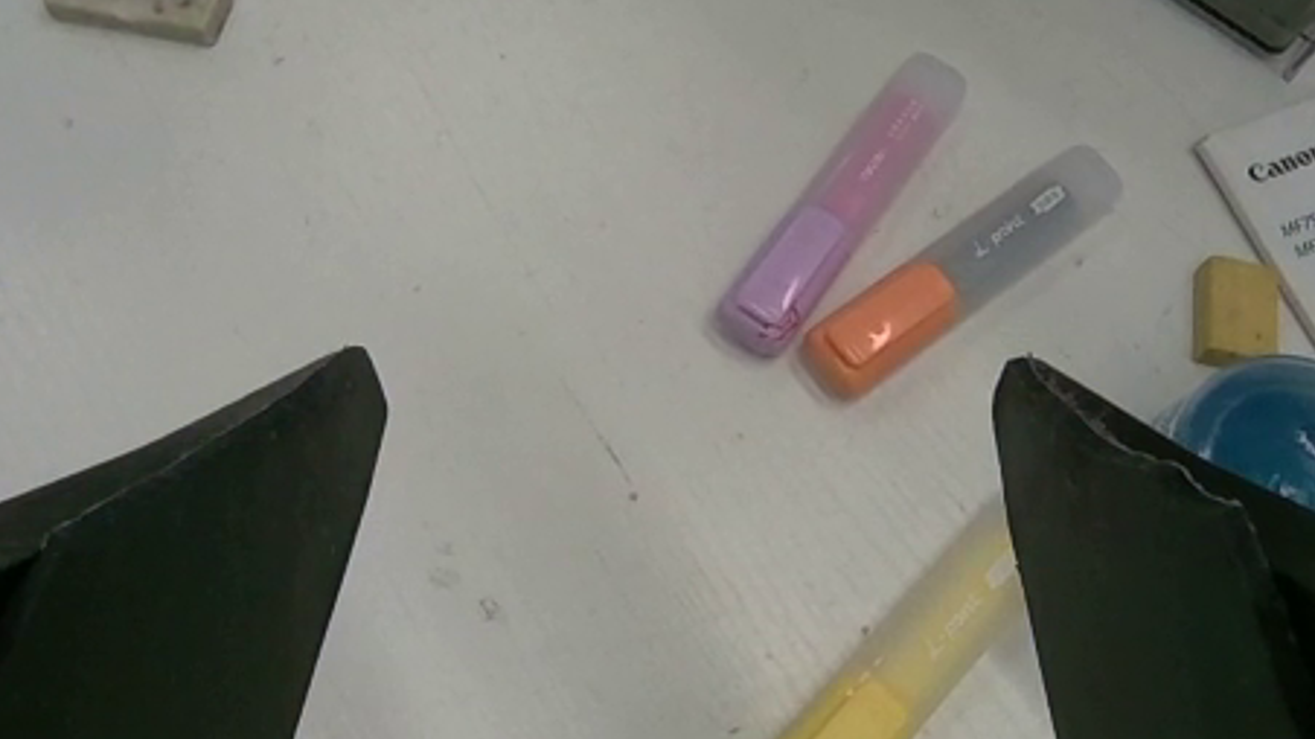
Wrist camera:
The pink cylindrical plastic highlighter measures 0.024 metres across.
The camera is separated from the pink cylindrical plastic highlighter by 0.362 metres.
